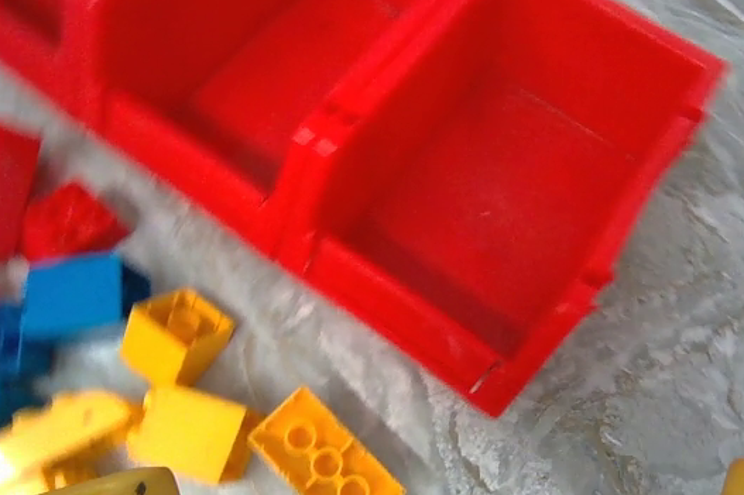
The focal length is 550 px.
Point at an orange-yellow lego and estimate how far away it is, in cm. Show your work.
Position in the image: (305, 443)
Edges: (299, 492), (355, 438)
Apparent size = √((355 − 299)² + (492 − 438)²) = 78 px
True size ≈ 3.1 cm
Distance from the camera = focal length × true size / apparent size = 550 × 3.1 / 78 = 21.9 cm
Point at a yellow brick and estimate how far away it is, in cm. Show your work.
Position in the image: (177, 333)
Edges: (142, 376), (201, 298)
Apparent size = √((201 − 142)² + (376 − 298)²) = 98 px
True size ≈ 4.3 cm
Distance from the camera = focal length × true size / apparent size = 550 × 4.3 / 98 = 24.1 cm
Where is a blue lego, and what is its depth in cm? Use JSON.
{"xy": [75, 295], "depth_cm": 23.5}
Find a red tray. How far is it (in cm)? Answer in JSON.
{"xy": [436, 126], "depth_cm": 30.1}
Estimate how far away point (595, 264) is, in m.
0.206
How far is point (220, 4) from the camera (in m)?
0.287
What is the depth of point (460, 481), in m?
0.253
